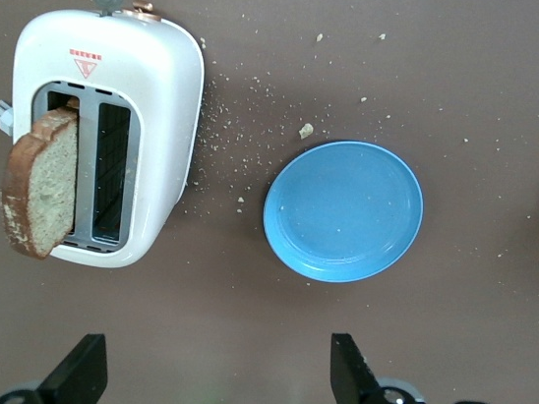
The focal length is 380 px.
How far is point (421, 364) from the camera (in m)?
0.604
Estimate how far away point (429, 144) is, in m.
0.460
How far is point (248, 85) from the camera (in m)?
0.442
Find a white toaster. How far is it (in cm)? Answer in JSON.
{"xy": [158, 86], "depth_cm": 29.3}
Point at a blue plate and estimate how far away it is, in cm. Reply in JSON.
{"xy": [343, 210], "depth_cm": 49.6}
